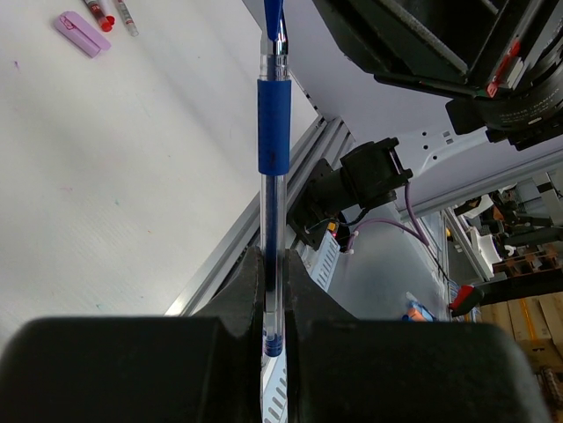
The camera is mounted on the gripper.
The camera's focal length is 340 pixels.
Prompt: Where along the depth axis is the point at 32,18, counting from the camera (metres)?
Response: About 0.301 metres.

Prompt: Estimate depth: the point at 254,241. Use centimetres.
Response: That's 42.1 centimetres.

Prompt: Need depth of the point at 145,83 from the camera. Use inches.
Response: Estimated at 14.8 inches.

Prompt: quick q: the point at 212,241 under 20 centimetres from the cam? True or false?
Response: False

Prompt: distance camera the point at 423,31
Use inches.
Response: That's 4.1 inches.

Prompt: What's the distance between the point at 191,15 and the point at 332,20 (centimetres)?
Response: Looks like 45.7 centimetres.

